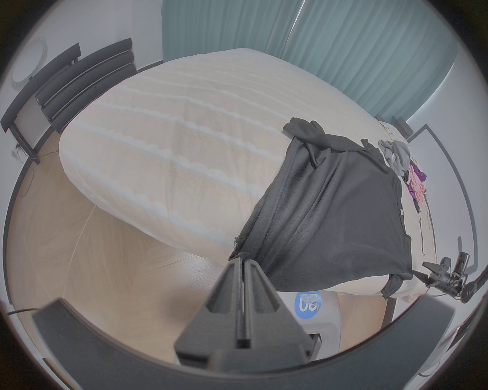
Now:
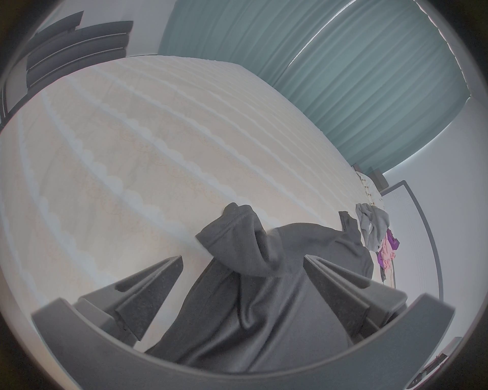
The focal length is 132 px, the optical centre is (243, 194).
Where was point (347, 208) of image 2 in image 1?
[367, 138]
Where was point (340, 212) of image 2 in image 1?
[361, 140]
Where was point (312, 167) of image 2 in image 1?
[332, 111]
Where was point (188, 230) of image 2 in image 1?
[277, 130]
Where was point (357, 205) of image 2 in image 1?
[380, 141]
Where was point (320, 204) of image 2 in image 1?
[343, 131]
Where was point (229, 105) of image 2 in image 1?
[264, 79]
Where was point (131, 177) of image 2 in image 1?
[240, 111]
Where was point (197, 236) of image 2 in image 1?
[282, 131]
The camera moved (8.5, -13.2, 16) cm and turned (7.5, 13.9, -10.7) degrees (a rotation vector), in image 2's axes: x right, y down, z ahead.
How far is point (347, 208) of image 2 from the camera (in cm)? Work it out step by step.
Same point in image 1: (367, 138)
Lens distortion: too large to triangulate
Depth ≈ 42.0 cm
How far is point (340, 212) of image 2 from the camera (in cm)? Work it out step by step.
Same point in image 1: (361, 140)
Lens distortion: too large to triangulate
Depth ≈ 35.6 cm
